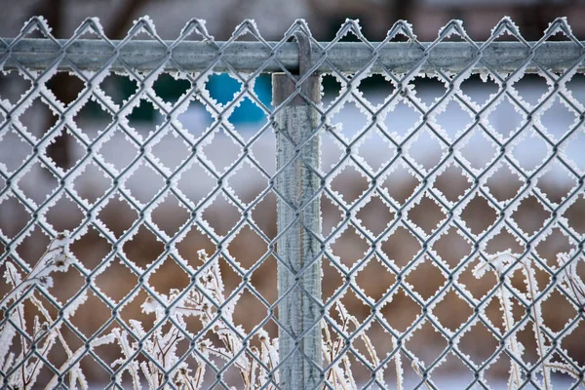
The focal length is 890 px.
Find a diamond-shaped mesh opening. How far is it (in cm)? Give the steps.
Pixel: (426, 343)
Endpoints: (424, 322), (428, 366)
Span in the image = sqrt((428 - 424)^2 + (366 - 322)^2) = 44 px
Physical span ≈ 6.1 cm
Distance from the camera = focal length * physical span / span in the image = 890 * 6.1 / 44 = 123.4 cm
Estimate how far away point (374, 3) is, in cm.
145.3
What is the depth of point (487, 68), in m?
0.646
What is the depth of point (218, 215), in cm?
133.6
